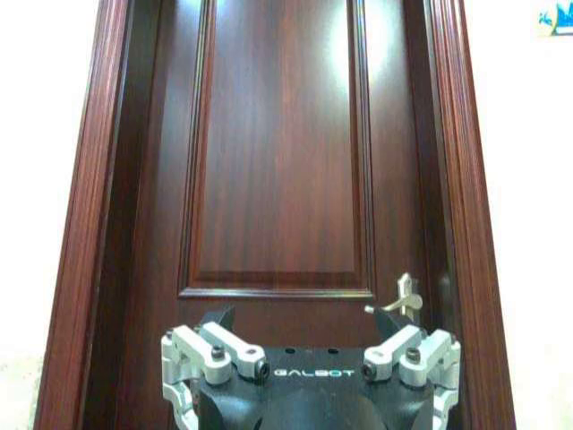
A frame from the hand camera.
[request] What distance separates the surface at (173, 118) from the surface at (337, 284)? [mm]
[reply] Looks like 516 millimeters.
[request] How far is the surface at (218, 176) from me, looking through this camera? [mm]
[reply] About 710 millimeters from the camera.
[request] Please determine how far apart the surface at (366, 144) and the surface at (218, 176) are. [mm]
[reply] Around 372 millimeters.
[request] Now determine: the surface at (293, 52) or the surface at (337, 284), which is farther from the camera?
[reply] I think the surface at (293, 52).
